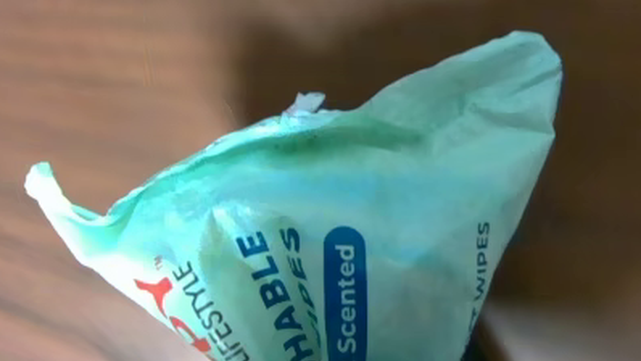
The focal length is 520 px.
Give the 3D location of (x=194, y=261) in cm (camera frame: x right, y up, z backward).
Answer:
(-1.7, -1.1, -7.4)

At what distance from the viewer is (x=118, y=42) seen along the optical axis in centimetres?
12.4

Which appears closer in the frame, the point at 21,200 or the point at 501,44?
the point at 501,44

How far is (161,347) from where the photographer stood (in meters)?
0.131

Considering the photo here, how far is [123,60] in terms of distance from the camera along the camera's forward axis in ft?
0.408

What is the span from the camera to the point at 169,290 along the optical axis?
0.074m

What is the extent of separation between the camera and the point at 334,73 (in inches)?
4.33

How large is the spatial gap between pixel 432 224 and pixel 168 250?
39 mm

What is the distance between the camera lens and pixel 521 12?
98 mm

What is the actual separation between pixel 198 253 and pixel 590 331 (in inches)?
3.08

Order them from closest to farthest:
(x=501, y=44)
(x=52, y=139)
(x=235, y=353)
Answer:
(x=235, y=353) < (x=501, y=44) < (x=52, y=139)

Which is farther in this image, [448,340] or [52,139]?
[52,139]

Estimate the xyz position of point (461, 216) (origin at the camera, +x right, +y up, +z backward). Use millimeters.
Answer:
(21, -5, -78)

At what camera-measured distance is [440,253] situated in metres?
0.076

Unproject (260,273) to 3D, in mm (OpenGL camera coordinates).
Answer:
(-8, -13, -72)

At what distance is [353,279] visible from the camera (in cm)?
7.3

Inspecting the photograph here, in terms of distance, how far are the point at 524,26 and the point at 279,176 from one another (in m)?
0.057

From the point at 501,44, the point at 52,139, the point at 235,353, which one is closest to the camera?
the point at 235,353

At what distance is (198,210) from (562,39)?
0.241ft

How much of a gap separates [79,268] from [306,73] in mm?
77

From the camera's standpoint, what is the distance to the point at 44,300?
0.139 meters

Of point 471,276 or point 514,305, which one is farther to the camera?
point 514,305

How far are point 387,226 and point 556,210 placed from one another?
4.4 centimetres
